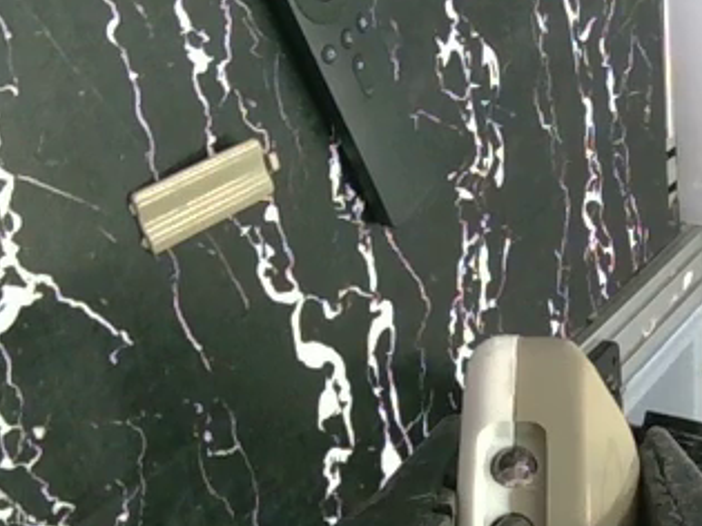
Question: checking depth order, the point at column 36, row 482 or the point at column 493, row 469 nearer the camera?
Answer: Of the point at column 36, row 482 and the point at column 493, row 469, the one in front from the camera's view is the point at column 493, row 469.

Question: checking depth order, the point at column 36, row 228 or the point at column 471, row 475 nearer the camera?
Answer: Of the point at column 36, row 228 and the point at column 471, row 475, the one in front from the camera's view is the point at column 471, row 475.

Question: checking depth order, the point at column 90, row 475 or the point at column 522, row 355 nearer the camera?
Answer: Of the point at column 90, row 475 and the point at column 522, row 355, the one in front from the camera's view is the point at column 522, row 355.

Question: Please report the distance between the lens and the point at column 152, row 371.
Answer: The camera is separated from the point at column 152, row 371 by 0.382 m.

Question: I want to know how far the point at column 471, row 475 is from the point at column 36, row 228.
Answer: Taking depth into account, the point at column 471, row 475 and the point at column 36, row 228 are 0.261 m apart.

